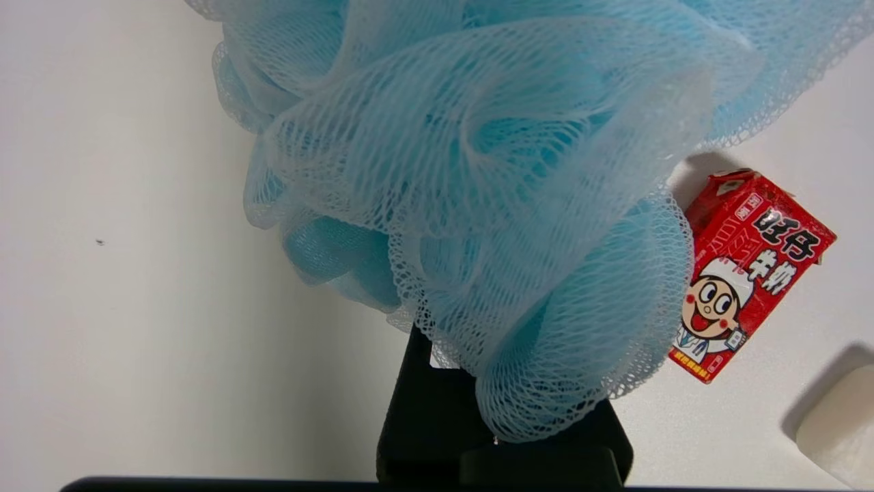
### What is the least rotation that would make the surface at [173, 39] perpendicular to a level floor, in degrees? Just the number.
90

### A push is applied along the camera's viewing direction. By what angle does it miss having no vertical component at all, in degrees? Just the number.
80

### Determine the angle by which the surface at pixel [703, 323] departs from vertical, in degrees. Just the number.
79

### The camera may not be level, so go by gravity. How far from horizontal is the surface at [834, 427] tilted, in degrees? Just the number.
67

